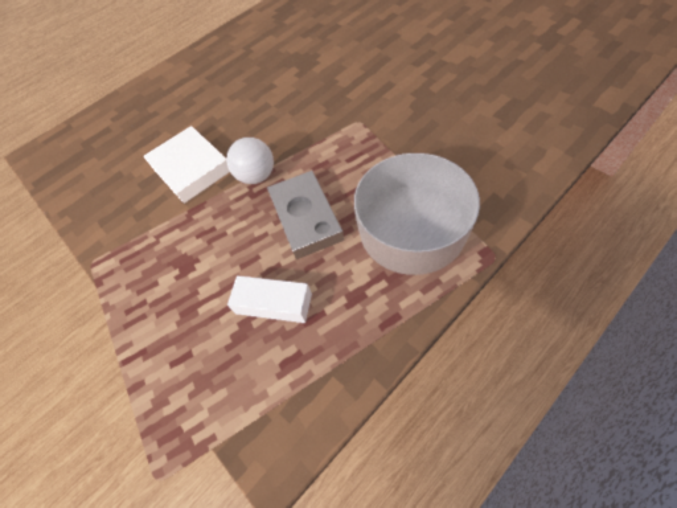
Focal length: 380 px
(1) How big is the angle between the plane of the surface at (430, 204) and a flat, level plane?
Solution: 0°.
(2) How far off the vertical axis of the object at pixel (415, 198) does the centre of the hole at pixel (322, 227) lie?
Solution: 119 mm.
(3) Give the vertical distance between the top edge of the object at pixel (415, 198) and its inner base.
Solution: 61 mm.
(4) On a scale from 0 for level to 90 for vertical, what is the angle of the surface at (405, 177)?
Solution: 86°.
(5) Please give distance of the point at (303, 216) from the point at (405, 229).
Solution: 138 mm.
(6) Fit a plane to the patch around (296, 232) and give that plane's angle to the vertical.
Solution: 90°.
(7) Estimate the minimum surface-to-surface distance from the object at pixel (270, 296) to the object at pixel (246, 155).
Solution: 154 mm.
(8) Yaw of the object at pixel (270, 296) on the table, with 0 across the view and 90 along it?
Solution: 10°.
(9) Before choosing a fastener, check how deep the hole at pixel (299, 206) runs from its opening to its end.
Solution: 10 mm.
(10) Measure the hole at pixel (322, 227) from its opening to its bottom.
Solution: 8 mm.
